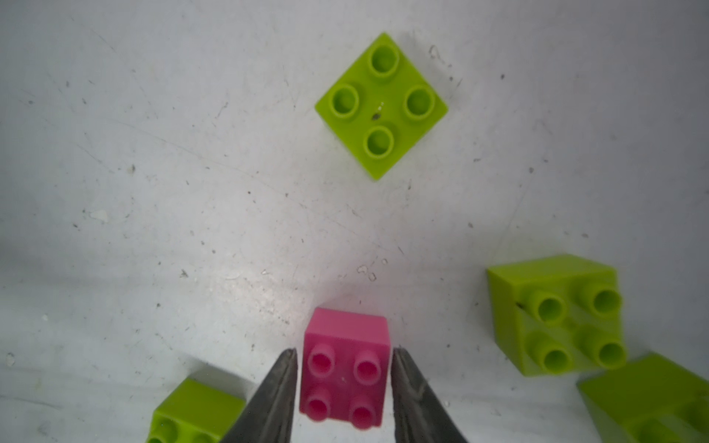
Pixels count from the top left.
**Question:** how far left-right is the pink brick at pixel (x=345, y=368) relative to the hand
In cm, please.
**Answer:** 0.1 centimetres left

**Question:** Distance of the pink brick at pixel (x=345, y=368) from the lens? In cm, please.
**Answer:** 8.7 centimetres

